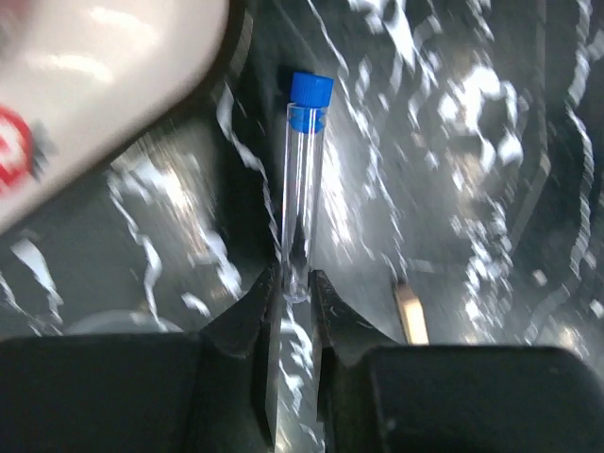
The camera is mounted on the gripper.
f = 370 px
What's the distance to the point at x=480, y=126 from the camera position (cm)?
14.3 cm
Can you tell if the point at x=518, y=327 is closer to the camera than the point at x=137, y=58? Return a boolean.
False
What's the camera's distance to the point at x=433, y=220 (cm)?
15.8 cm
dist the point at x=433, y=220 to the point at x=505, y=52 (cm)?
6.8 cm
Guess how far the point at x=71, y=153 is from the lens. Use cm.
11.8 cm
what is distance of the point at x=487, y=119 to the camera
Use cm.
14.2 cm
